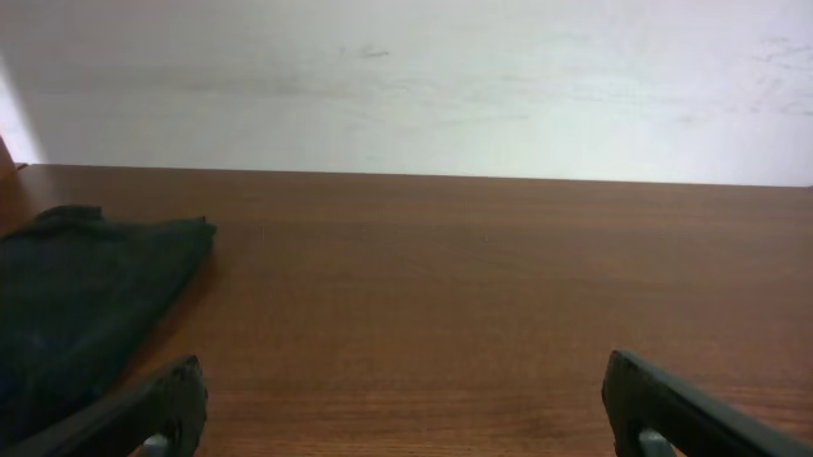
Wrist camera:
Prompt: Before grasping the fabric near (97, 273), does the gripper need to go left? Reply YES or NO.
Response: YES

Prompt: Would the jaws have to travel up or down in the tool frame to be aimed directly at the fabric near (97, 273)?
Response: down

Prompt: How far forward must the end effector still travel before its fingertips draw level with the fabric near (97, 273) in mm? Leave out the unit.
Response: 215

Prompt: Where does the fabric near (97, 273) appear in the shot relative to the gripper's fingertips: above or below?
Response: above

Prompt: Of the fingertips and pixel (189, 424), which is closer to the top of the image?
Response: the fingertips

